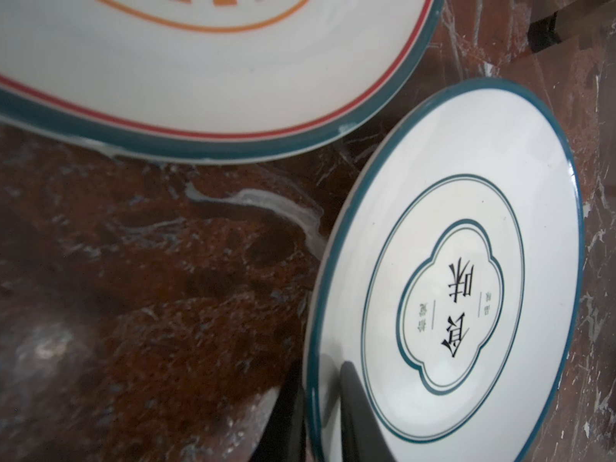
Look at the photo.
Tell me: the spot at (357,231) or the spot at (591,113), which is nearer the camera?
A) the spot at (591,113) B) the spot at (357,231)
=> B) the spot at (357,231)
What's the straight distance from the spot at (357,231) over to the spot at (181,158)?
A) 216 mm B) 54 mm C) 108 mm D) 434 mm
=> B) 54 mm
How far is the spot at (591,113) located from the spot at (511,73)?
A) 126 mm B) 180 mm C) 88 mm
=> A) 126 mm
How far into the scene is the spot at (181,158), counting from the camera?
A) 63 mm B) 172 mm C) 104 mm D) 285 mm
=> A) 63 mm
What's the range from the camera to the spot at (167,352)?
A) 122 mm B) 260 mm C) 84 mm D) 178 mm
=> C) 84 mm
